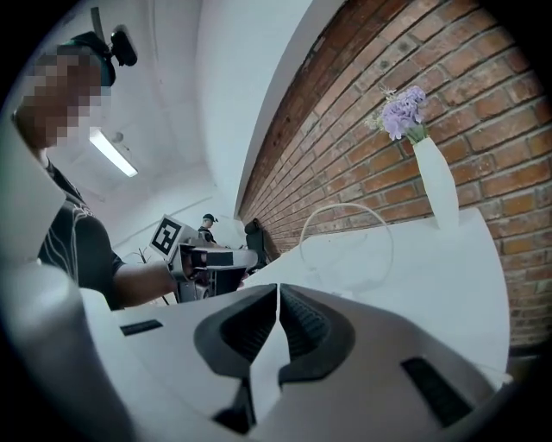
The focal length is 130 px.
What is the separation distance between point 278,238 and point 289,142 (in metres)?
1.01

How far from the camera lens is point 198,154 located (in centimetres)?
257.3

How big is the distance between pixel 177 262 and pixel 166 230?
61 mm

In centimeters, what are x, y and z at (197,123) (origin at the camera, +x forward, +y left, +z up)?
(181.2, 144.1, 177.5)

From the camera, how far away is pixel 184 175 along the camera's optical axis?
2.65 m

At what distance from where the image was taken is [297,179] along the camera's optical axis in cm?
72.5

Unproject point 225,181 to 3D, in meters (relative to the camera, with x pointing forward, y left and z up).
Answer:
(1.813, 0.772, 0.597)

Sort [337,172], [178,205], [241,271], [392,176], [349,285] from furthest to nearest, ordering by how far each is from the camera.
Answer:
1. [178,205]
2. [337,172]
3. [392,176]
4. [349,285]
5. [241,271]

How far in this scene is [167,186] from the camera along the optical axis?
2481 mm

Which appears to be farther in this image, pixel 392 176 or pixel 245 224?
pixel 245 224

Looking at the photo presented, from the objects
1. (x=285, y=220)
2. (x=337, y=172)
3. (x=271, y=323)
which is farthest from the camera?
(x=285, y=220)

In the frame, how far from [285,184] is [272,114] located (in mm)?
426

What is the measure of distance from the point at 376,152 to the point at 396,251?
308mm

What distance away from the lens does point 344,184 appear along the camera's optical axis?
491 millimetres

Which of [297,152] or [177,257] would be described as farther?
[297,152]

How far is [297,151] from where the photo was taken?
0.62 m

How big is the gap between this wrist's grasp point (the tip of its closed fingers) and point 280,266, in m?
0.53

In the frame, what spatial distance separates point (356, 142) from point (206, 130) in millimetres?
2065

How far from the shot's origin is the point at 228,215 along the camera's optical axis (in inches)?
113.22

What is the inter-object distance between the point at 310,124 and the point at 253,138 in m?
0.35

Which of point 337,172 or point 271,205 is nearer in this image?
point 337,172

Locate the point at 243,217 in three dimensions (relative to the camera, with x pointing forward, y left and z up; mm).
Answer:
(2557, 680, 96)

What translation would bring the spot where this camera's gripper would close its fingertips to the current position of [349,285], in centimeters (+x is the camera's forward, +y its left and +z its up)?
(15.1, -17.1, -9.1)

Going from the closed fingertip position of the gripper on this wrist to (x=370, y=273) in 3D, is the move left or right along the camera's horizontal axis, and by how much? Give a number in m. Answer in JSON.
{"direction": "right", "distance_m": 0.220}

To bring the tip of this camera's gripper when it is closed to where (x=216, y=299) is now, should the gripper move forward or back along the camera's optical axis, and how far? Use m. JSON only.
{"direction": "back", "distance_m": 0.032}

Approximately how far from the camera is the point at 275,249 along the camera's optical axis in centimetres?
167.7

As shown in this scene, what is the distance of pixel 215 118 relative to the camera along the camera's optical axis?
1.04 meters
